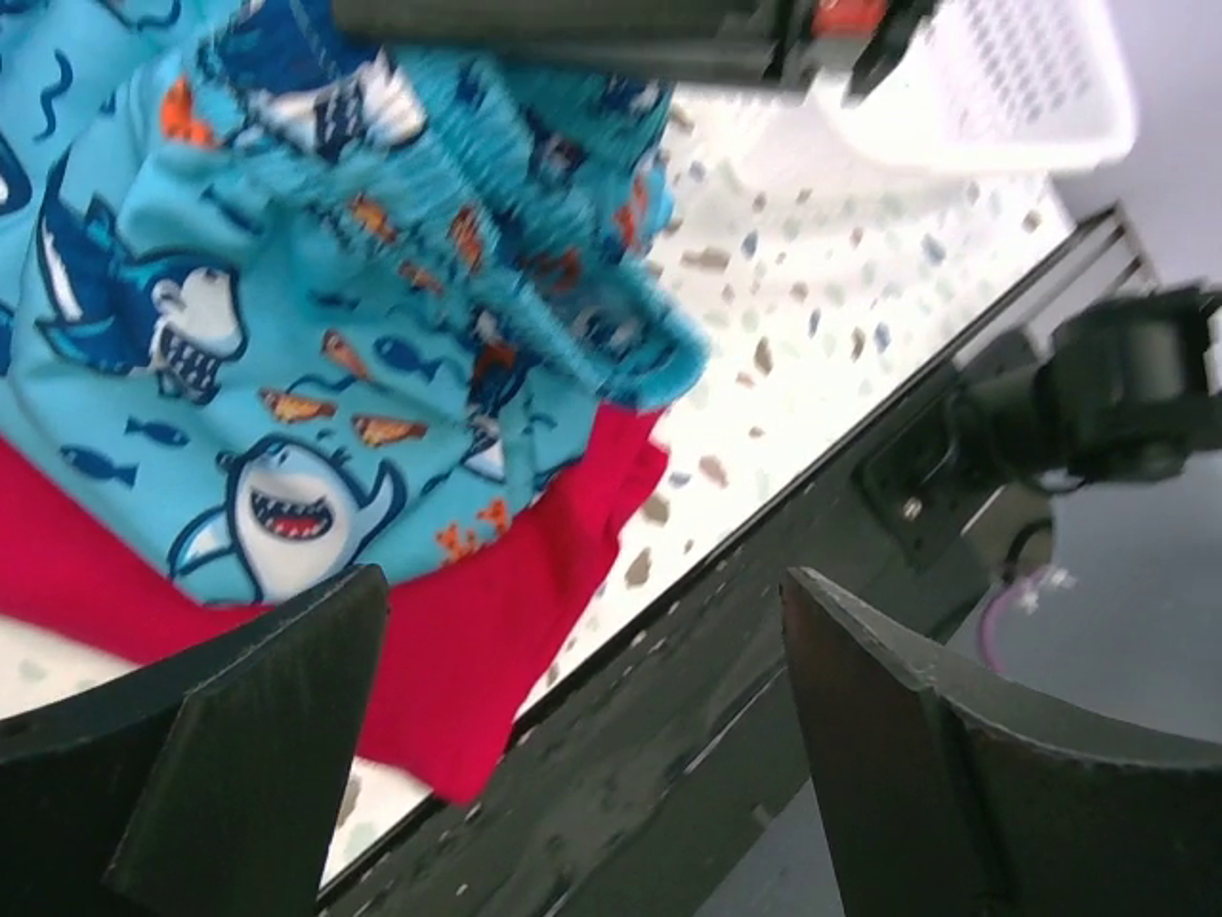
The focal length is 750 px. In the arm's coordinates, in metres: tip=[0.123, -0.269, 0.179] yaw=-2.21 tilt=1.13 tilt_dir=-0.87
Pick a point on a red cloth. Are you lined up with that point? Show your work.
Red cloth: pixel (478, 631)
Going straight down, the gripper lands at: (417, 614)
Error right in the picture ~ 0.024 m
Error up in the picture ~ -0.006 m
Picture right, in the arm's axes = (cos(yaw), sin(yaw)) = (cos(-2.21), sin(-2.21)) = (-0.597, -0.803)
Picture up, in the arm's axes = (-sin(yaw), cos(yaw)) = (0.803, -0.597)
Move = error right * picture right + error up * picture up = 0.024 * (-0.597, -0.803) + (-0.006) * (0.803, -0.597) = (-0.019, -0.016) m
Goal = tip + move = (0.123, -0.269) + (-0.019, -0.016) = (0.104, -0.285) m
Distance to move = sqrt((-0.019)**2 + (-0.016)**2) = 0.025 m
Lined up (within 0.02 m)? 0.025 >= 0.02, so no
